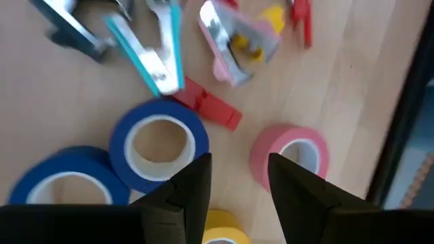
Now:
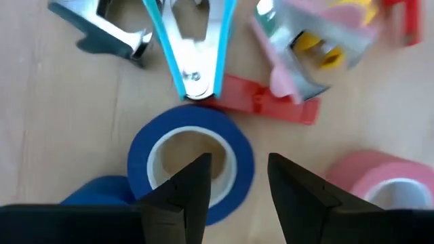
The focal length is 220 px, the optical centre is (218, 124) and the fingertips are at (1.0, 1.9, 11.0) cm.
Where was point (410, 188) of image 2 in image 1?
[307, 146]
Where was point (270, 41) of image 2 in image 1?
[215, 40]
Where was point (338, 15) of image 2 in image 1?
[259, 24]
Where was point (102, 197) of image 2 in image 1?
[81, 163]
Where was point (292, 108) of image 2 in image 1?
[230, 89]
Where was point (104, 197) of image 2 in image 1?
[82, 163]
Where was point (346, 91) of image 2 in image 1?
[267, 79]
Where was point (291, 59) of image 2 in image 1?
[229, 53]
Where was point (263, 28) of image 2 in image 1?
[209, 32]
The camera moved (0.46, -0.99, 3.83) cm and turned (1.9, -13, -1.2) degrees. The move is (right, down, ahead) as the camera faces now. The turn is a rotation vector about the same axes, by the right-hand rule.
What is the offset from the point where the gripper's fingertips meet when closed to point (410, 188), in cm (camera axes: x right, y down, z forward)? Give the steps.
In image 1: (307, 146)
Lens distortion: small
Corrected for the turn = (307, 146) rotated by (-1.9, 13, 1.2) degrees = (372, 160)
Shift in x = 372 - 410 = -38 px
Pixels from centre = 372 - 218 = 154 px
Depth = (focal length * move right - pixels from centre * move ahead) / shift = (220 * 0.46 - 154 * 3.83) / (-38) = (101.2 - 589.82) / (-38) = -488.62 / (-38) = 12.9 cm
Right of the camera = (x - centre x) * depth / focal length = (410 - 218) * 12.9 / 220 = 11.3 cm
Down from the camera = (y - centre y) * depth / focal length = (188 - 124) * 12.9 / 220 = 3.8 cm
Offset = (right, down, depth) - fingertips = (11.3, 3.8, 12.9) - (1.0, 1.9, 11.0) = (10.3, 1.9, 1.9) cm
Between the fingers? no
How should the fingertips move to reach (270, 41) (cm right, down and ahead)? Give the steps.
In image 1: (215, 40)
Lens distortion: small
Corrected for the turn = (215, 40) rotated by (-1.9, 13, 1.2) degrees = (267, 47)
Shift in y = 47 - 41 = 6 px, too small to triangulate
Depth by eye ~ 10.8 cm
Right of the camera = (x - centre x) * depth / focal length = (270 - 218) * 10.8 / 220 = 2.6 cm
Down from the camera = (y - centre y) * depth / focal length = (41 - 124) * 10.8 / 220 = -4.1 cm
Offset = (right, down, depth) - fingertips = (2.6, -4.1, 10.8) - (1.0, 1.9, 11.0) = (1.6, -6.0, -0.2) cm
Between the fingers? no
